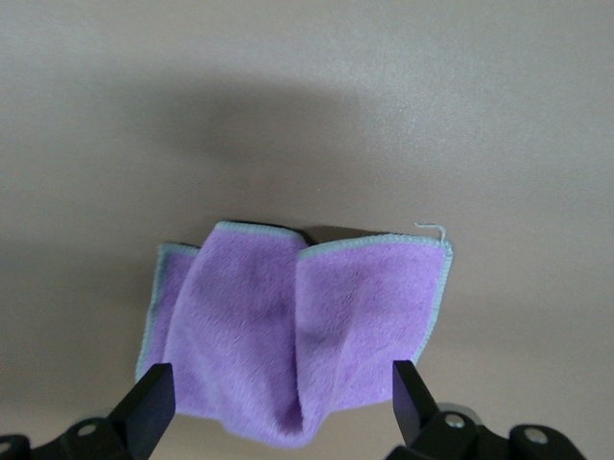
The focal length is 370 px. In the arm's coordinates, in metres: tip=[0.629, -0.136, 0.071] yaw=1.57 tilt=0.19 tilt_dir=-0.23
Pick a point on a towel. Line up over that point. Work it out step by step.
Towel: pixel (298, 327)
Going straight down, the gripper lands at: (292, 316)
Error right in the image ≈ 0.004 m
Error up in the image ≈ -0.003 m
Image right, in the arm's axes = (cos(yaw), sin(yaw)) = (cos(1.57), sin(1.57)) = (0.001, 1.000)
Image up, in the arm's axes = (-sin(yaw), cos(yaw)) = (-1.000, 0.001)
Move = error right · image right + error up · image up = 0.004 · (0.001, 1.000) + (-0.003) · (-1.000, 0.001) = (0.003, 0.004) m
Goal = tip + move = (0.629, -0.136) + (0.003, 0.004) = (0.632, -0.132) m
Distance to move = √(0.003² + 0.004²) = 0.005 m
Lined up to begin with (within 0.02 m)? 0.005 < 0.02, so yes
